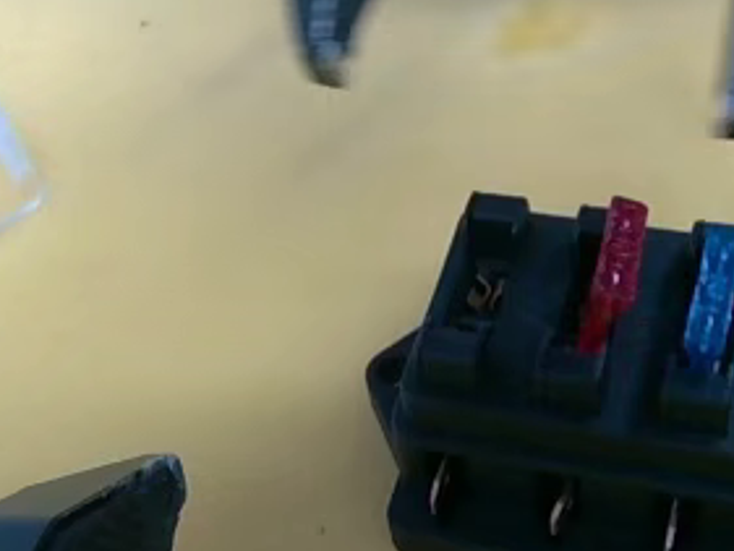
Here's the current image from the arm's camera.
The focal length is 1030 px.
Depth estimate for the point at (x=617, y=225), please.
5.3 in
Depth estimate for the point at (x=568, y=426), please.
4.9 in
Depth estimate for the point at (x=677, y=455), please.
4.8 in
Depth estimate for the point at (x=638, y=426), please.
4.8 in
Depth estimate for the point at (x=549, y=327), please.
5.2 in
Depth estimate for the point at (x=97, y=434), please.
6.4 in
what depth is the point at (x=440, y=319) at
5.3 in
